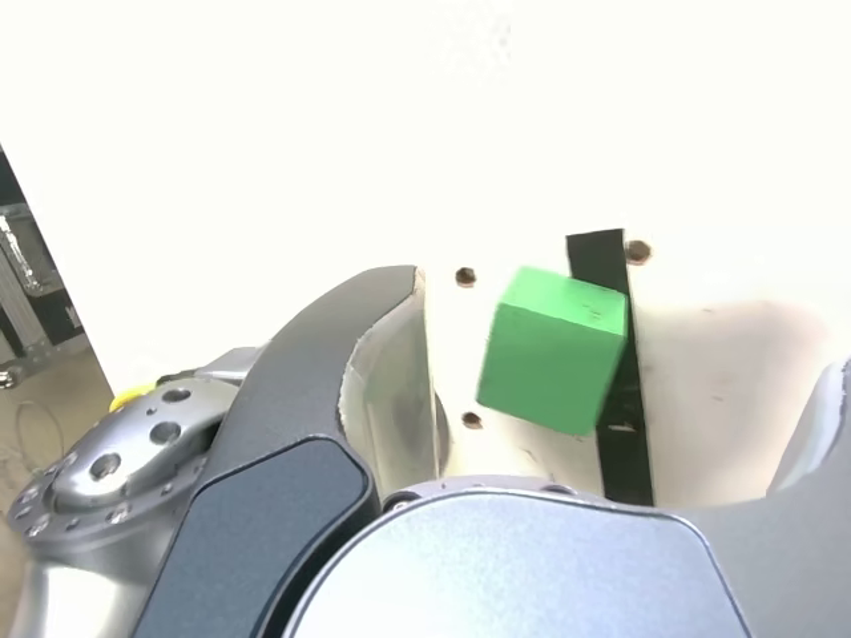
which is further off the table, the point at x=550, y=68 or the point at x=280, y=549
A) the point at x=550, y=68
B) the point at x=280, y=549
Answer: B
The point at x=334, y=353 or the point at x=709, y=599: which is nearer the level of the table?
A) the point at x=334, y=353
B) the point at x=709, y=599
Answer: A
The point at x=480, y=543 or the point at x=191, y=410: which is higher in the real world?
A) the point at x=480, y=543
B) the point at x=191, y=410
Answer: A
